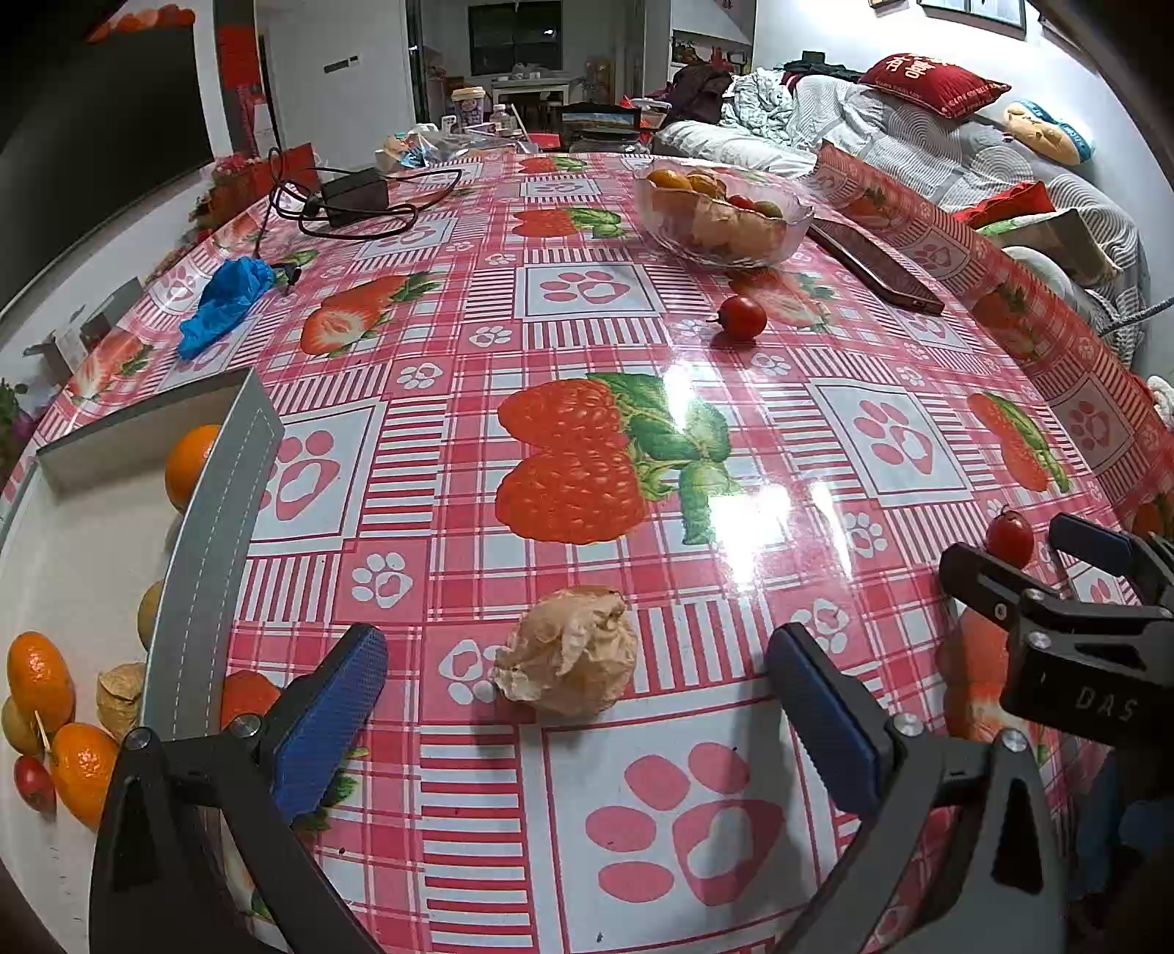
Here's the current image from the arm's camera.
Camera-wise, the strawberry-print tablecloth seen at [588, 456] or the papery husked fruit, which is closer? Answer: The papery husked fruit
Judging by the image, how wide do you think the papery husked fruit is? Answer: 27 millimetres
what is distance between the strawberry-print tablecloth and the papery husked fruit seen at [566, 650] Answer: 80 millimetres
